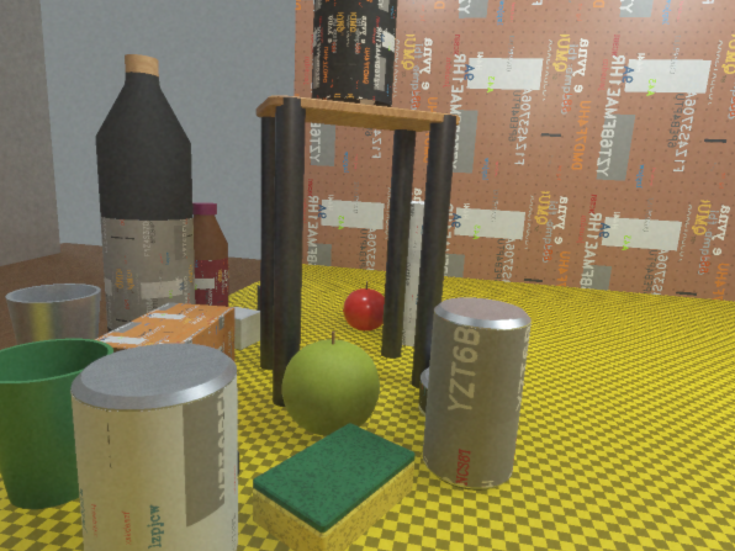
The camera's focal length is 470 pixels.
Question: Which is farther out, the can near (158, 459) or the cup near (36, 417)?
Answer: The cup is deeper.

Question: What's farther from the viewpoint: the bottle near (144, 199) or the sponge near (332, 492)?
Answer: My answer is the bottle.

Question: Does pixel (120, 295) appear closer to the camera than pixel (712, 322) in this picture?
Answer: yes

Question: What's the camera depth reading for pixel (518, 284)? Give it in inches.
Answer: I'd say 39.8 inches.

